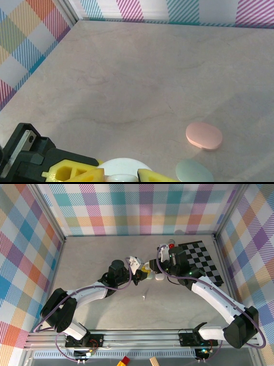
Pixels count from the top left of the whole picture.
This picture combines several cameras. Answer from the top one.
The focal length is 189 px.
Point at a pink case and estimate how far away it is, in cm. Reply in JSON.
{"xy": [204, 135], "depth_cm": 32.0}
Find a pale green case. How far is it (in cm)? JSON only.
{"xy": [195, 174], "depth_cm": 29.3}
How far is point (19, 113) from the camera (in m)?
0.581
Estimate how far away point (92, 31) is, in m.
0.679
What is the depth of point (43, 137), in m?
0.173
